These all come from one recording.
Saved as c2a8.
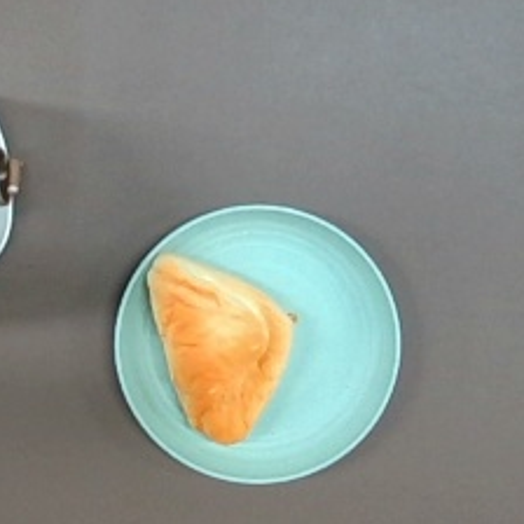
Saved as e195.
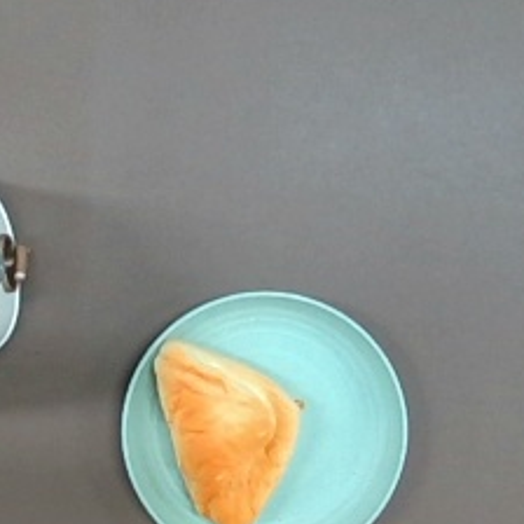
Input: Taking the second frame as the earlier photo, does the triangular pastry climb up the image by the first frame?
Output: Yes
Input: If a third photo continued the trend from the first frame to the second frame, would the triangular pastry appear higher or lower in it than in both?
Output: Lower
